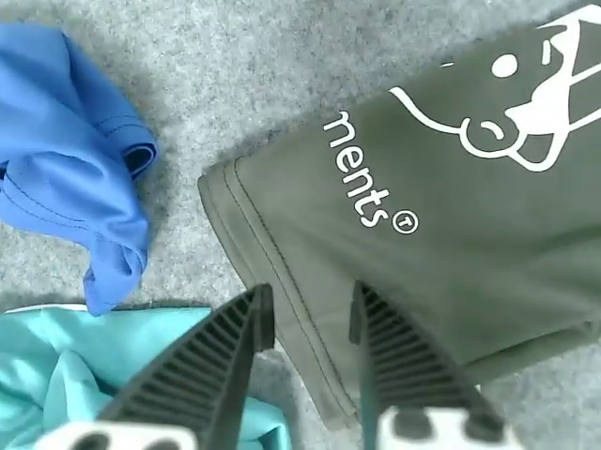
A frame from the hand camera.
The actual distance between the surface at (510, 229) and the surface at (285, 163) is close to 12 cm.
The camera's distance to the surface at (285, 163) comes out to 22 cm.
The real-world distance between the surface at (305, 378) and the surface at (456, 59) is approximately 19 cm.
